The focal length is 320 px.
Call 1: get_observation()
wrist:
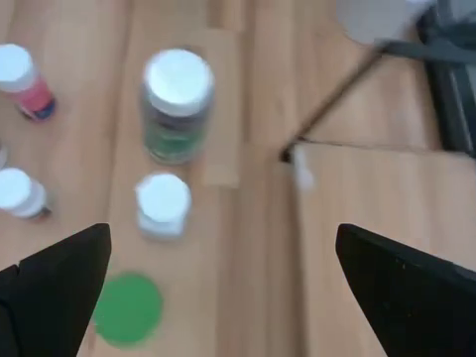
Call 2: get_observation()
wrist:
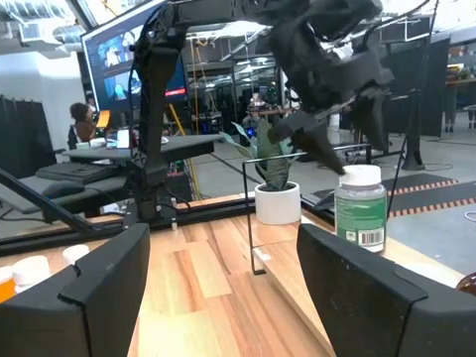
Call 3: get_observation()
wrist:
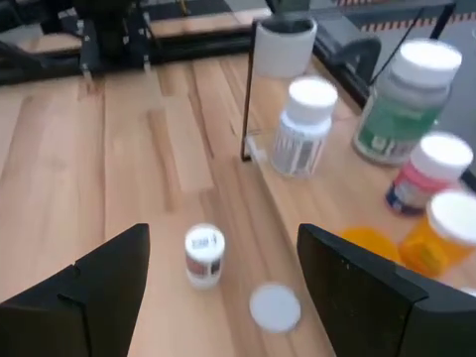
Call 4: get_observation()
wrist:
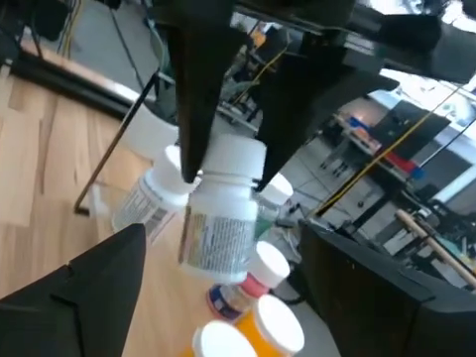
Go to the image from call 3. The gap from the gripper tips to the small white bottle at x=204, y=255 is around 16 centimeters.
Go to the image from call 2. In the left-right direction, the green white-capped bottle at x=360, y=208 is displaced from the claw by 20 centimeters right.
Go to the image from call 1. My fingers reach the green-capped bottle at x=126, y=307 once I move 6 centimeters left, 10 centimeters down and 7 centimeters forward.
